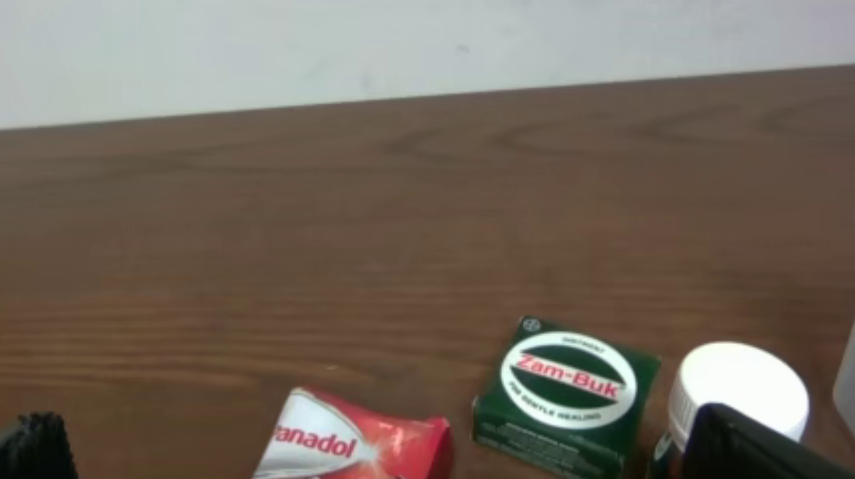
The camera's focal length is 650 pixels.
In this picture, the white cap near [732, 374] is positioned, with respect to the green Zam-Buk box near [560, 408], to the right.
the depth move for the white cap near [732, 374] to reach the green Zam-Buk box near [560, 408], relative to the camera, is farther
